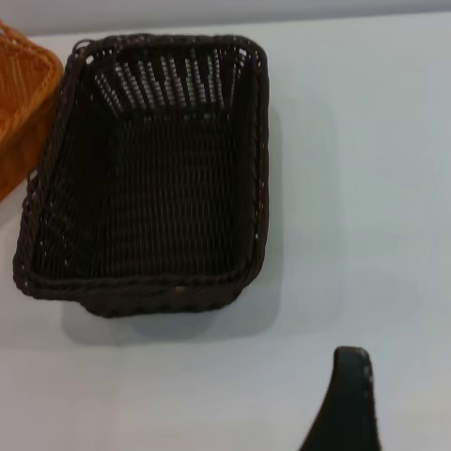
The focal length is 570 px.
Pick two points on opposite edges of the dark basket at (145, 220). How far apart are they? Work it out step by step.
Actual span ≈ 20.9 cm
Edges: (37, 174), (267, 177)
Span in pixels = √((267 − 37)² + (177 − 174)²) = 230 px
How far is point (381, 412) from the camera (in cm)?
46.7
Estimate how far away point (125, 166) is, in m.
0.613
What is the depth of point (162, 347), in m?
0.508
